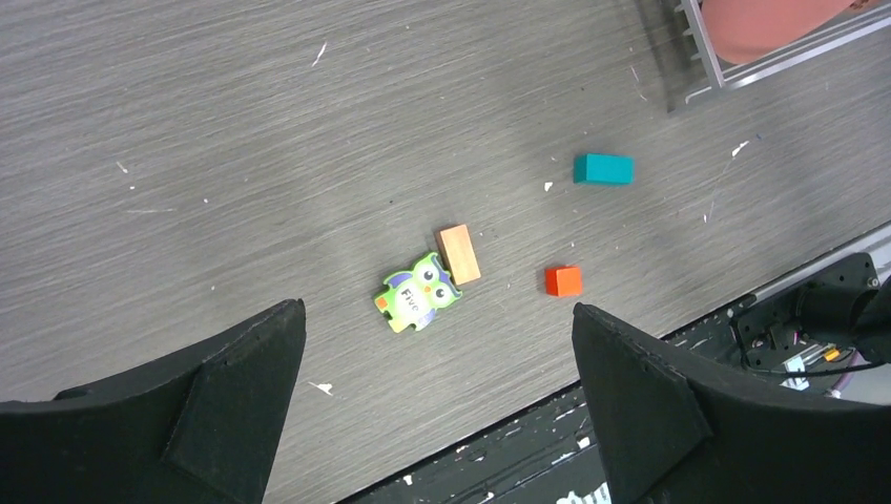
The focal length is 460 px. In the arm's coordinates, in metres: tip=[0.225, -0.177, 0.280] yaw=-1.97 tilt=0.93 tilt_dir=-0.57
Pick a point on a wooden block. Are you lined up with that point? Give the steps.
Wooden block: pixel (453, 238)
Where the gripper would land if it went straight down: (374, 286)
Gap right in the image ≈ 0.066 m
Gap up in the image ≈ 0.042 m
Image right, in the arm's axes = (cos(yaw), sin(yaw)) = (cos(-1.97), sin(-1.97)) = (-0.389, -0.921)
Image up, in the arm's axes = (-sin(yaw), cos(yaw)) = (0.921, -0.389)
Move = gap right · image right + gap up · image up = 0.066 · (-0.389, -0.921) + 0.042 · (0.921, -0.389) = (0.013, -0.077) m
New position = tip + move = (0.225, -0.177) + (0.013, -0.077) = (0.238, -0.254) m
Distance to move = √(0.013² + (-0.077)²) = 0.078 m
Lined up (within 0.02 m)? 0.078 ≥ 0.02, so no
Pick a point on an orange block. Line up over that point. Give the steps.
Orange block: pixel (561, 277)
Where the gripper would land if it went straight down: (374, 286)
Gap right in the image ≈ 0.170 m
Gap up in the image ≈ 0.008 m
Image right, in the arm's axes = (cos(yaw), sin(yaw)) = (cos(-1.97), sin(-1.97)) = (-0.389, -0.921)
Image up, in the arm's axes = (-sin(yaw), cos(yaw)) = (0.921, -0.389)
Move = gap right · image right + gap up · image up = 0.170 · (-0.389, -0.921) + 0.008 · (0.921, -0.389) = (-0.059, -0.160) m
New position = tip + move = (0.225, -0.177) + (-0.059, -0.160) = (0.166, -0.337) m
Distance to move = √((-0.059)² + (-0.160)²) = 0.171 m
Lined up already (within 0.02 m)? 0.171 ≥ 0.02, so no
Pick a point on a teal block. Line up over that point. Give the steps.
Teal block: pixel (601, 168)
Where the gripper would land if it went straight down: (374, 286)
Gap right in the image ≈ 0.209 m
Gap up in the image ≈ 0.111 m
Image right, in the arm's axes = (cos(yaw), sin(yaw)) = (cos(-1.97), sin(-1.97)) = (-0.389, -0.921)
Image up, in the arm's axes = (-sin(yaw), cos(yaw)) = (0.921, -0.389)
Move = gap right · image right + gap up · image up = 0.209 · (-0.389, -0.921) + 0.111 · (0.921, -0.389) = (0.021, -0.236) m
New position = tip + move = (0.225, -0.177) + (0.021, -0.236) = (0.246, -0.413) m
Distance to move = √(0.021² + (-0.236)²) = 0.237 m
Lined up already (within 0.02 m)? 0.237 ≥ 0.02, so no
